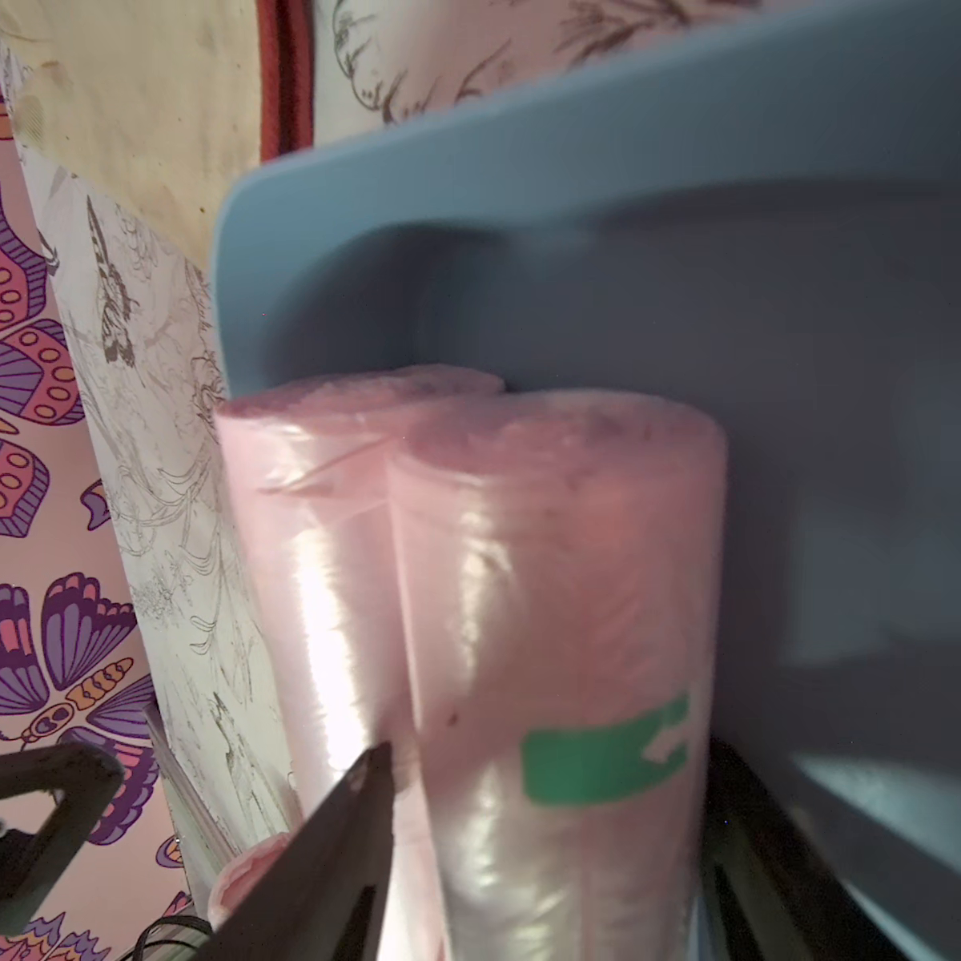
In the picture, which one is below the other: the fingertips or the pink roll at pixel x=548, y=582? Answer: the fingertips
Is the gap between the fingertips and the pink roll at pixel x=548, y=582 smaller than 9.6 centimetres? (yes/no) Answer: yes
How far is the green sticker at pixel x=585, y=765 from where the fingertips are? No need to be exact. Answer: 4 centimetres
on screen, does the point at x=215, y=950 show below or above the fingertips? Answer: below
